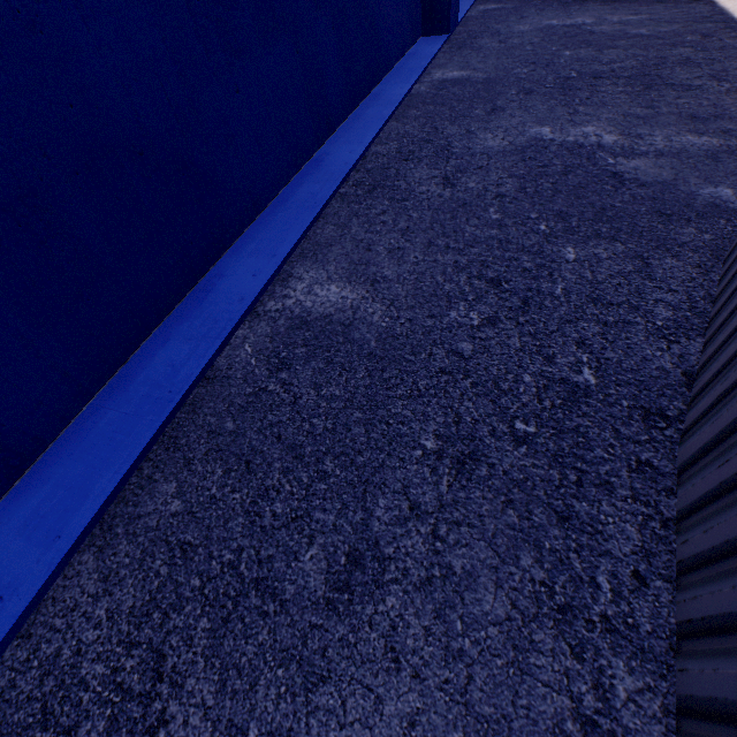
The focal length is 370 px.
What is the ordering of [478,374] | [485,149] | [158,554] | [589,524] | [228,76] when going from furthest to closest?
[485,149] > [228,76] > [478,374] > [158,554] > [589,524]

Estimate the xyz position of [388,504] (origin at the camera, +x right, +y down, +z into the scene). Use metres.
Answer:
(0.08, 0.55, 1.49)

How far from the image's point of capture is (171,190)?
225 centimetres

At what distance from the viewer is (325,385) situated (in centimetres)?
192

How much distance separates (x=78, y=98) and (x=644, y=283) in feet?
9.94

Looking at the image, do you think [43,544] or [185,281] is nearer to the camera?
[43,544]

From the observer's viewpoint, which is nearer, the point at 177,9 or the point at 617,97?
the point at 177,9

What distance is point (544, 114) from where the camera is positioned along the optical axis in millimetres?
3795

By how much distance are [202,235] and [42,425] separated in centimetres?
148

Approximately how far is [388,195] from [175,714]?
3.32 metres

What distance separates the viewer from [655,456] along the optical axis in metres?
1.47

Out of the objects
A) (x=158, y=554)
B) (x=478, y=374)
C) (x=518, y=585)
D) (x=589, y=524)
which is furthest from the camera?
(x=478, y=374)

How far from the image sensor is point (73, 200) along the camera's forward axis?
175 cm

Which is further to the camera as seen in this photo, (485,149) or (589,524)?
(485,149)

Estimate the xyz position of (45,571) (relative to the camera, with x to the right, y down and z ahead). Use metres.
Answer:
(-1.27, 0.80, 1.45)

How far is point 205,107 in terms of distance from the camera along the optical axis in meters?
2.39

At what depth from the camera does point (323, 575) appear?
4.45 feet

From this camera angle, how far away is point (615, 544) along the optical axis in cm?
130

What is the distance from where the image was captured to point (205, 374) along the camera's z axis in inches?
81.7

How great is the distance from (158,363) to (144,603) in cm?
123

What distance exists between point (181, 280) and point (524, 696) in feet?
8.73

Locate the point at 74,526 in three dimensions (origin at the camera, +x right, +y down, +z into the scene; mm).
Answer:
(-1240, 667, 1553)

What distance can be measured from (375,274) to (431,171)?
5.00ft
